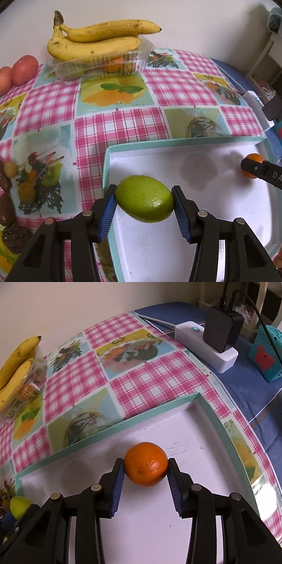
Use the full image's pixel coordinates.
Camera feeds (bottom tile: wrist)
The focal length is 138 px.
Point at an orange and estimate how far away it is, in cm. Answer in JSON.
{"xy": [146, 467], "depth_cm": 10.4}
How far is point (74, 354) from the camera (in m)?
0.247
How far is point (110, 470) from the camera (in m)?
0.151
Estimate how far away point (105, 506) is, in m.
0.065
